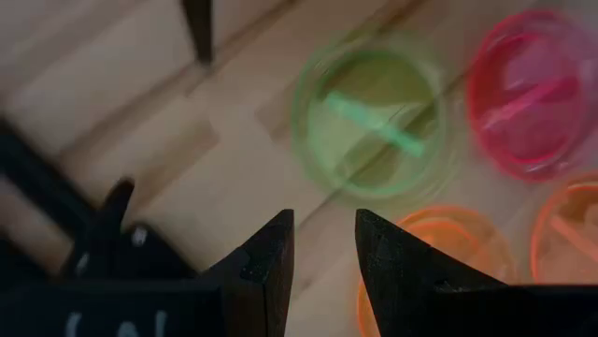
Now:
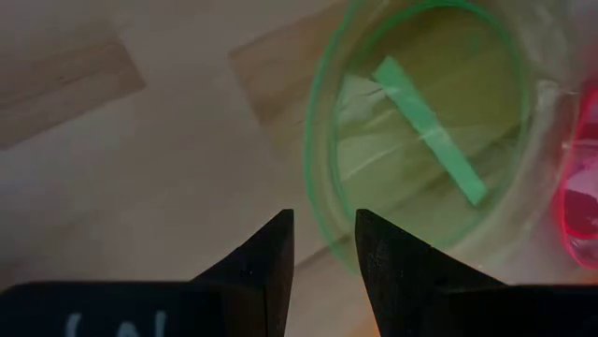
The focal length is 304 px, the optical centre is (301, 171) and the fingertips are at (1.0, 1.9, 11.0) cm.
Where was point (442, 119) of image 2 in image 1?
[374, 113]
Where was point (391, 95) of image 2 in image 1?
[337, 109]
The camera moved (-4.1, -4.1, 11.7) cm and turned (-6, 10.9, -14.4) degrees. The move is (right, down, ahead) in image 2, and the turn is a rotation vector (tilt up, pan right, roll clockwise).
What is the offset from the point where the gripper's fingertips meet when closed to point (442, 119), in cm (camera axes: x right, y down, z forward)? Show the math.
In image 1: (374, 113)
Lens distortion: small
With the camera's turn undone = (374, 113) rotated by (6, -10.9, 14.4) degrees = (332, 95)
Parallax in x = 332 - 442 = -110 px
Pixels from centre = 332 - 301 = 31 px
Depth = (focal length × move right - pixels from centre × move ahead) / parallax = (304 × (-4.1) - 31 × 11.7) / (-110) = (-1246.4 - 362.7) / (-110) = -1609.1 / (-110) = 14.6 cm
Right of the camera = (x - centre x) × depth / focal length = (442 - 301) × 14.6 / 304 = 6.8 cm
Down from the camera = (y - centre y) × depth / focal length = (119 - 171) × 14.6 / 304 = -2.5 cm
From the fingertips = (right, down, depth) - fingertips = (6.8, -2.5, 14.6) - (1.0, 1.9, 11.0) = (5.8, -4.4, 3.6) cm
Between the fingers? no
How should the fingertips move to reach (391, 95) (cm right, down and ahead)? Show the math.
In image 1: (337, 109)
Lens distortion: small
With the camera's turn undone = (337, 109) rotated by (6, -10.9, 14.4) degrees = (298, 80)
Parallax in x = 298 - 391 = -93 px
Pixels from centre = 298 - 301 = -3 px
Depth = (focal length × move right - pixels from centre × move ahead) / parallax = (304 × (-4.1) - (-3) × 11.7) / (-93) = (-1246.4 - (-35.1)) / (-93) = -1211.3 / (-93) = 13.0 cm
Right of the camera = (x - centre x) × depth / focal length = (391 - 301) × 13.0 / 304 = 3.8 cm
Down from the camera = (y - centre y) × depth / focal length = (95 - 171) × 13.0 / 304 = -3.2 cm
From the fingertips = (right, down, depth) - fingertips = (3.8, -3.2, 13.0) - (1.0, 1.9, 11.0) = (2.8, -5.1, 2.0) cm
Between the fingers? no
